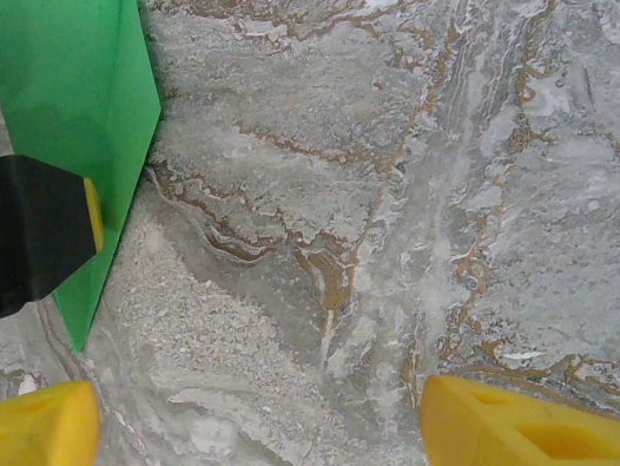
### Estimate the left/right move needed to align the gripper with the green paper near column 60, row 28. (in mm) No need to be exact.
Just about 99 millimetres left.

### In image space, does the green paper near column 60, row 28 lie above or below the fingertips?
In the picture, the green paper near column 60, row 28 is above the fingertips.

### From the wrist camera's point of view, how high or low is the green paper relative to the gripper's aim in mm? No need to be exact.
64 millimetres up in the tool frame.

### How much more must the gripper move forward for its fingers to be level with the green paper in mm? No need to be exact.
About 183 millimetres.

